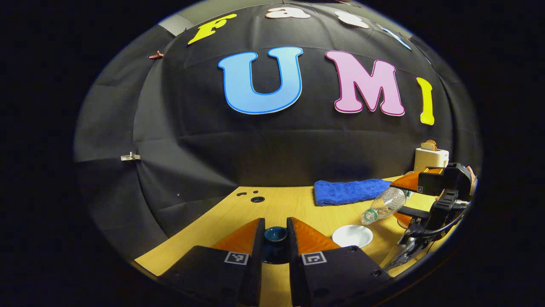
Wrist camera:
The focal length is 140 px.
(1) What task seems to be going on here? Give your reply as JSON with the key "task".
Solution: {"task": "using a gripper to handle a small dark round object on a table"}
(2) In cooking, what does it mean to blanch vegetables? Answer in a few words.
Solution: Boil briefly, then cool in ice water
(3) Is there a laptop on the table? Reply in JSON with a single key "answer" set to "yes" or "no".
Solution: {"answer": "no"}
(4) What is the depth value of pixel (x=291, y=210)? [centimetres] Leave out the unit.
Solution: 39.2
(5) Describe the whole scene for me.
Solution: A fisheye view looks past a gripper with orange and black fingers toward a light wooden table holding a blue cloth, a clear plastic bottle, a white dish and a small dark round object. Another black and orange device stands at the right. Behind the table hangs black fabric with large colorful letters on it, including a blue U and a pink M.
